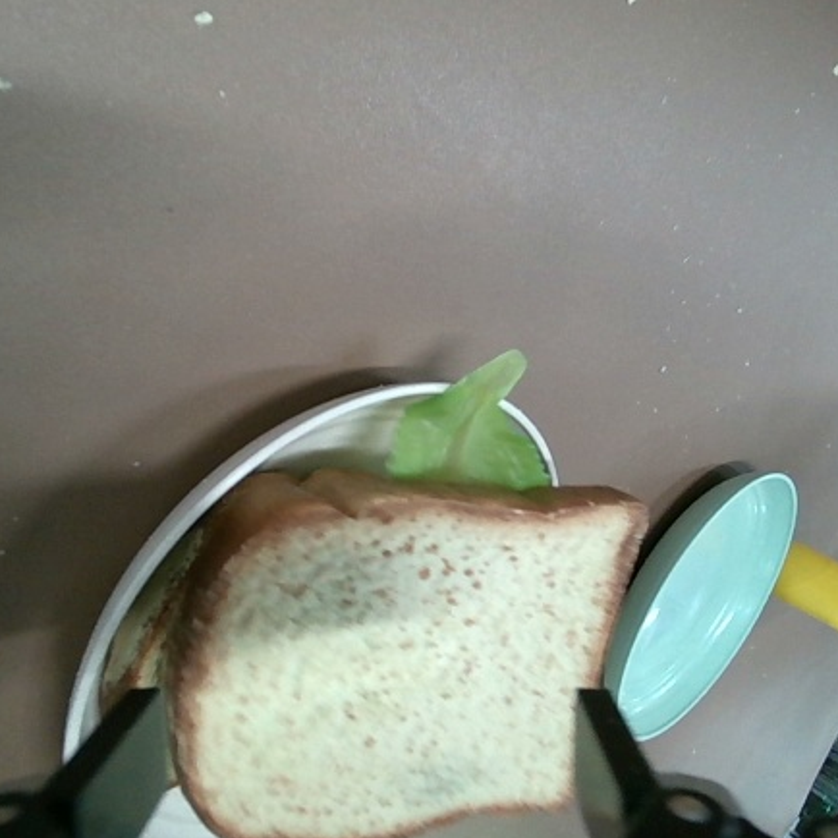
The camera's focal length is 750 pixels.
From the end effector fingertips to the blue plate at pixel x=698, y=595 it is 43.0 cm.
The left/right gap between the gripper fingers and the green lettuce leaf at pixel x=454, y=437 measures 2.2 cm to the right.
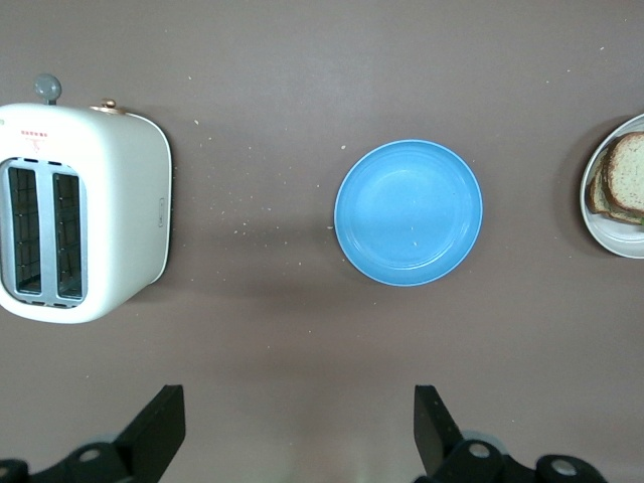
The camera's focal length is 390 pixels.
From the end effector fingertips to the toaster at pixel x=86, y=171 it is 32.7 cm.
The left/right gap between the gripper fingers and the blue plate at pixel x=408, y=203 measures 12.4 cm to the right.
